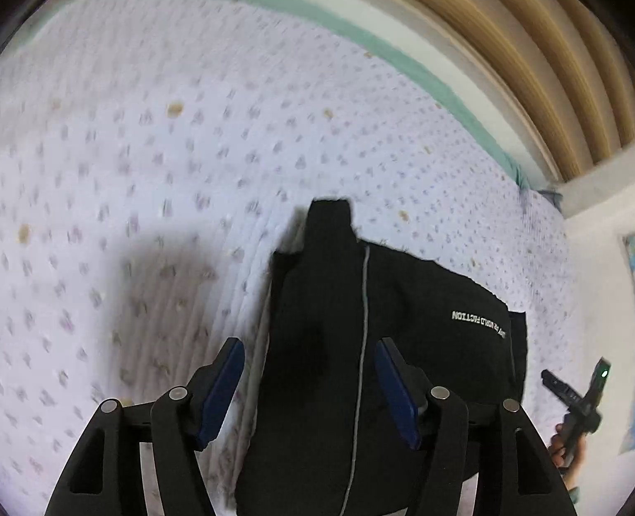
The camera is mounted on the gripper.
what's the gap in depth from the surface at x=319, y=247 to the surface at x=484, y=238
Give it in m. No need to be exact. Just the number.
Answer:
0.26
am i right that the surface at x=353, y=102 is further from camera than the surface at x=132, y=227
Answer:
yes
Distance of the surface at x=442, y=426 from the lens? Give it in m. No need to be exact. Just the number.
Answer:
0.06
Calculate the distance from the surface at x=319, y=247 to the surface at x=132, y=227. Give it in m. No need to be exact. Just the number.
Answer:
0.19
